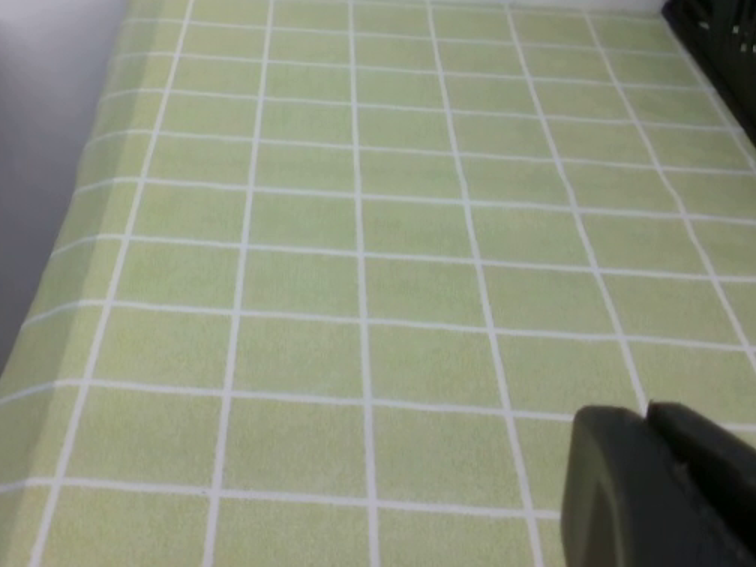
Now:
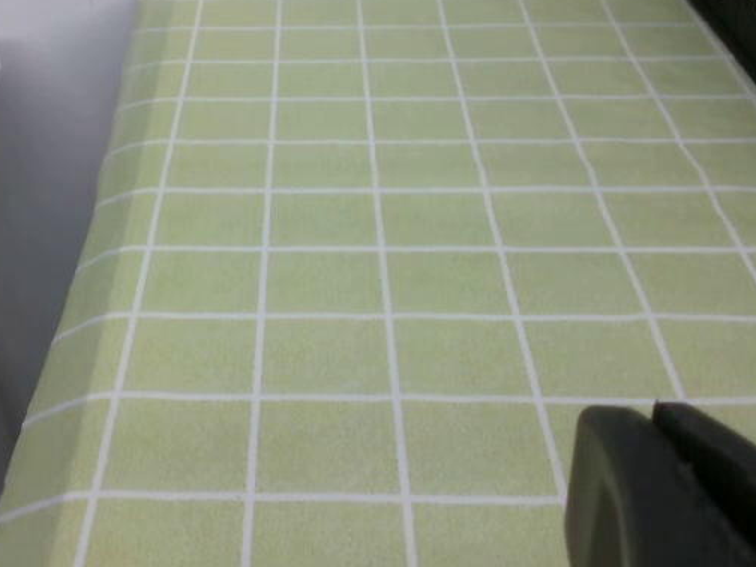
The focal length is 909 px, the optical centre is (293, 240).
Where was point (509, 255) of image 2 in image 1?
[486, 269]
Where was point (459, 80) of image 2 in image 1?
[446, 93]
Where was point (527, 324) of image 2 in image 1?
[500, 338]
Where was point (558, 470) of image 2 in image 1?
[524, 483]
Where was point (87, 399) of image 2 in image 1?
[55, 385]
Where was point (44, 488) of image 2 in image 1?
[6, 472]
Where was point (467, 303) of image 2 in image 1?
[442, 313]
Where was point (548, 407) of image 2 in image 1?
[517, 420]
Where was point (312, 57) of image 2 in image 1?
[301, 60]
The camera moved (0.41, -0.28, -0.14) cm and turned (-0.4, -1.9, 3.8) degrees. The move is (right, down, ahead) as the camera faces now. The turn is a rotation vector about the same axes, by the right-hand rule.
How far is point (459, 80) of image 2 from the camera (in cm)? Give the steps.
Match in image 1: (446, 93)
Lens distortion: small
Corrected for the turn = (446, 93) rotated by (0.4, 1.9, -3.8) degrees = (467, 75)
Parallax in x = 467 - 459 = 8 px, too small to triangulate
Depth ≈ 49.7 cm
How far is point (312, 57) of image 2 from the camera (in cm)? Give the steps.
Match in image 1: (301, 60)
Lens distortion: small
Corrected for the turn = (301, 60) rotated by (0.4, 1.9, -3.8) degrees = (319, 52)
Parallax in x = 319 - 312 = 7 px, too small to triangulate
Depth ≈ 52.2 cm
